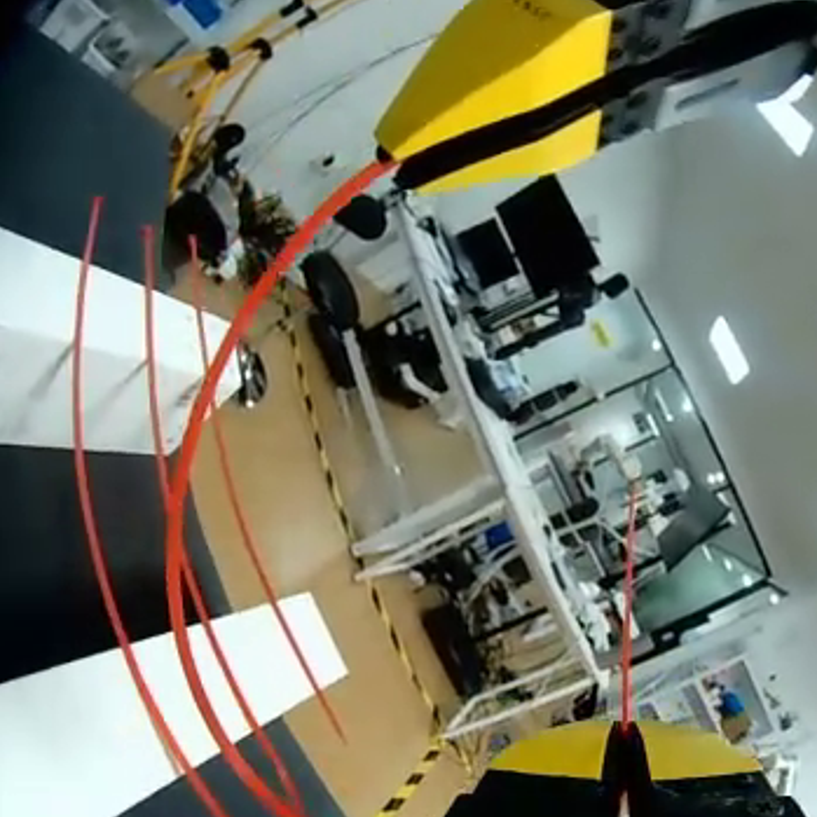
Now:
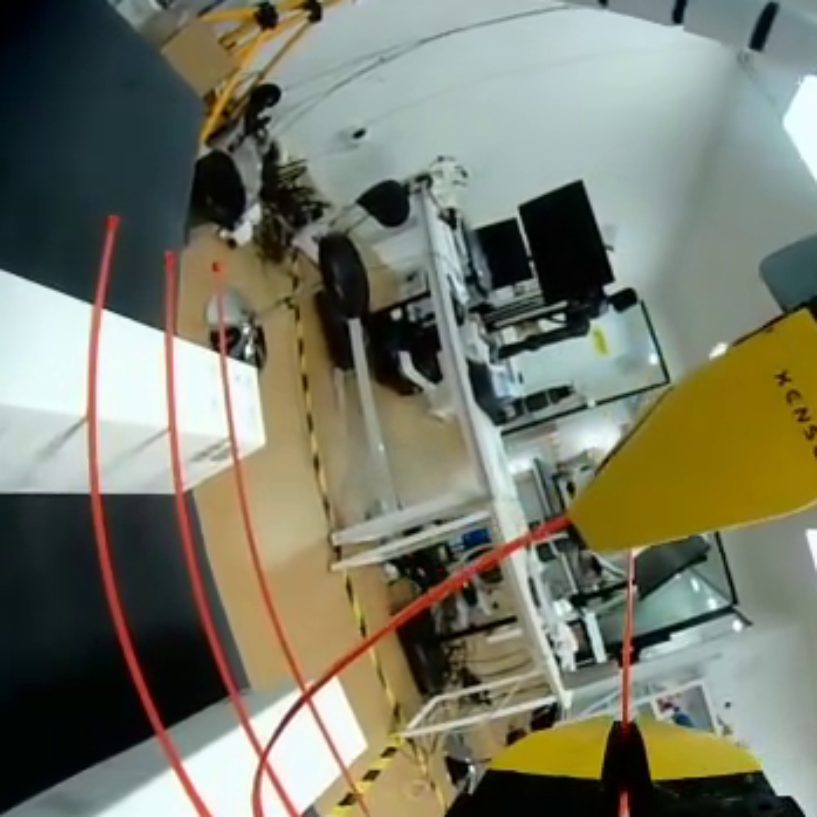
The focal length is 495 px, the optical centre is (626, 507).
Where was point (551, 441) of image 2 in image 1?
[566, 441]
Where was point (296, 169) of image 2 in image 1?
[271, 203]
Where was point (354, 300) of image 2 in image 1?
[344, 314]
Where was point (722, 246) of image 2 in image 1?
[705, 221]
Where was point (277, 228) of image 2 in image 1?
[261, 261]
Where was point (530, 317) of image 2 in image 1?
[524, 314]
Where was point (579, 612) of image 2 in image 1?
[608, 593]
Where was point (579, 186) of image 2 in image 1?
[551, 177]
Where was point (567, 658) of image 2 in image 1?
[600, 639]
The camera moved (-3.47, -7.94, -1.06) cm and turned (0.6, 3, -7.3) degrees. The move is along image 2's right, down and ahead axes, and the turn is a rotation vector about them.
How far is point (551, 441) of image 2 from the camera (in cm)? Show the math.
Match in image 1: (566, 441)
Lens distortion: small
Without the rotation = (566, 441) rotated by (-0.6, -3, 7.3) degrees = (548, 437)
Shift in y = 437 − 441 = -4 px, too small to triangulate
Depth by eye ≈ 556.7 cm
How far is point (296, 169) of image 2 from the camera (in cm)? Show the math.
Match in image 1: (271, 203)
Lens distortion: too large to triangulate
Depth by eye ≈ 153.3 cm
